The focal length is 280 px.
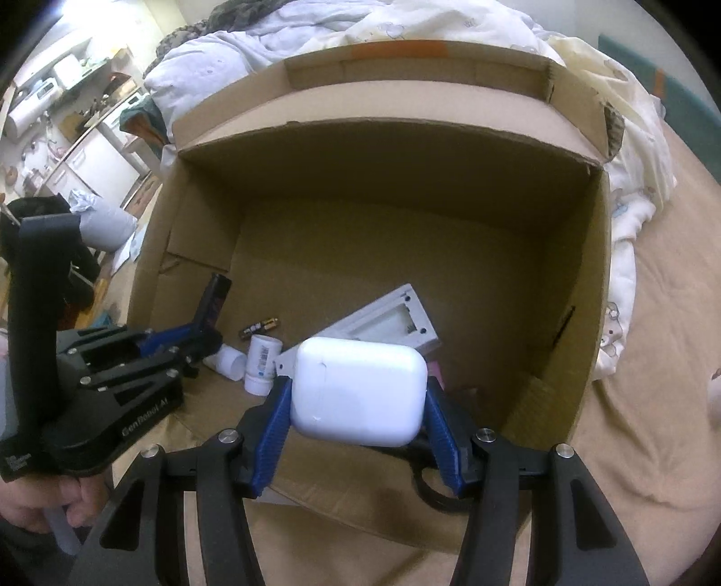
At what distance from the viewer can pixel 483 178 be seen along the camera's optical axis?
124mm

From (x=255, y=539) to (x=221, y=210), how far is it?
0.979 ft

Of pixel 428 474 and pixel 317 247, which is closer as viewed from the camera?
pixel 428 474

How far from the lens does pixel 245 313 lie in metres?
0.244

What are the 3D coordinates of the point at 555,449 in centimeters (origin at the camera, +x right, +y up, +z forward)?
(6.1, -4.3, 6.3)

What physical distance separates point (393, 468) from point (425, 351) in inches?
3.07

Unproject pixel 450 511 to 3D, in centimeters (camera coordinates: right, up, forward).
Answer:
(4.8, -10.4, 11.3)

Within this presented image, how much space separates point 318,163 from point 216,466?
0.561 ft

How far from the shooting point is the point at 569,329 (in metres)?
0.101

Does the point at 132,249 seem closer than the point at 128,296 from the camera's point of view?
No

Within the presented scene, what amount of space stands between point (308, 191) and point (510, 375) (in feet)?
0.685

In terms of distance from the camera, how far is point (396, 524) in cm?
10.2

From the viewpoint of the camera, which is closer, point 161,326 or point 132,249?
point 161,326

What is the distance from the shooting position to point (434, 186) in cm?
15.4

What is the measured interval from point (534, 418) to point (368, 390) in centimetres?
9.1

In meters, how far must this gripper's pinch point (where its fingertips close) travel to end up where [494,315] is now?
0.108

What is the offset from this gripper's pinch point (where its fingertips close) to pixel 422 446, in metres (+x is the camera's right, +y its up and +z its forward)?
(0.040, -0.049, 0.030)

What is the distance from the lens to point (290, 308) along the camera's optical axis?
228 millimetres

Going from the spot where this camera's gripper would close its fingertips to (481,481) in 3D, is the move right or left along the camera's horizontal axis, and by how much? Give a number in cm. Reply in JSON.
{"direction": "right", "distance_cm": 3.2}

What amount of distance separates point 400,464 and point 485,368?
8.5cm

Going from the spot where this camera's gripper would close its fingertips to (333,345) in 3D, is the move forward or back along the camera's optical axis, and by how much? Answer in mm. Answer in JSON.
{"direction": "back", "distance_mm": 21}

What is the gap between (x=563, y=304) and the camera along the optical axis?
4.42 inches

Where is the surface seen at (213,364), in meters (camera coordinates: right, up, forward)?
(-0.130, -0.046, 0.223)

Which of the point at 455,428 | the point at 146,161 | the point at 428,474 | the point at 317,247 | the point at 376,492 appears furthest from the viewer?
the point at 146,161

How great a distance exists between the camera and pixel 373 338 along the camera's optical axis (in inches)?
7.13

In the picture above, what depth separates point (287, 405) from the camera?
0.334 feet

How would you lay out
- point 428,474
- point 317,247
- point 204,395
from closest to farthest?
point 428,474
point 204,395
point 317,247
